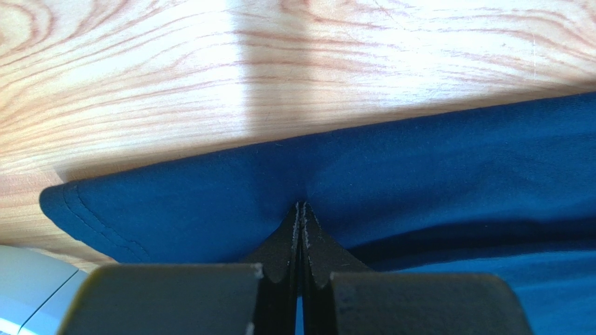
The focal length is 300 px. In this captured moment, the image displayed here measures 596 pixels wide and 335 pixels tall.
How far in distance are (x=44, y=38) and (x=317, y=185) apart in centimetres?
11.5

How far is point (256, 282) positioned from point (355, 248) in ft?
0.425

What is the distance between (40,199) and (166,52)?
0.336ft

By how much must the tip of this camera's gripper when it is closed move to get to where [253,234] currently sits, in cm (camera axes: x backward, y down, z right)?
(-0.7, 1.4, -2.4)

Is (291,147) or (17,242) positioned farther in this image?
(17,242)

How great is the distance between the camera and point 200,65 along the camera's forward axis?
11.0 centimetres

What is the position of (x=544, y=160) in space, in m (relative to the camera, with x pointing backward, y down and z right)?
(-0.121, -0.004, 0.098)

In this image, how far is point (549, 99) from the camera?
112mm

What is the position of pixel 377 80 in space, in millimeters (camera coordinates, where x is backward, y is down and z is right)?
(-112, -33, 28)

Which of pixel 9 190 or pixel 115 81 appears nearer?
pixel 115 81

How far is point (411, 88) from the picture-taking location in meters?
0.113

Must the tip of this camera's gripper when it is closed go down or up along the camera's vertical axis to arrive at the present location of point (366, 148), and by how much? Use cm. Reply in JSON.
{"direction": "up", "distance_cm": 2.8}

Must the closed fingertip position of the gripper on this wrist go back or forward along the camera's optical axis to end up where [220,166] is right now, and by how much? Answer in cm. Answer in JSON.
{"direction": "back", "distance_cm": 2.0}

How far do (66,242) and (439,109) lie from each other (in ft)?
0.688

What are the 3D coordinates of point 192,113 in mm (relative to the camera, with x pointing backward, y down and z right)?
(-122, -23, -44)

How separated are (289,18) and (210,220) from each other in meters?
0.100

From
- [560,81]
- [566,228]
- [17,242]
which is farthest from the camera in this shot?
[17,242]

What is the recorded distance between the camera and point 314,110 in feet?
0.394

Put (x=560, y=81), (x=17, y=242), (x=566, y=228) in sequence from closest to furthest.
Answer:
(x=560, y=81) → (x=566, y=228) → (x=17, y=242)

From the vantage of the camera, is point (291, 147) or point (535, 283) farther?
point (535, 283)

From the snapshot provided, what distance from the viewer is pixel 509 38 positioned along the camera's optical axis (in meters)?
0.101

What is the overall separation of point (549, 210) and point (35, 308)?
251 millimetres

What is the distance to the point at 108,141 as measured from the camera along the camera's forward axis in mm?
131

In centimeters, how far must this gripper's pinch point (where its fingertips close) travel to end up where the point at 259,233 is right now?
2.6

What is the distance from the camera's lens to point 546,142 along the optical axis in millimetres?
116

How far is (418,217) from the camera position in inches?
5.54

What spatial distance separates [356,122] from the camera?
4.82 inches
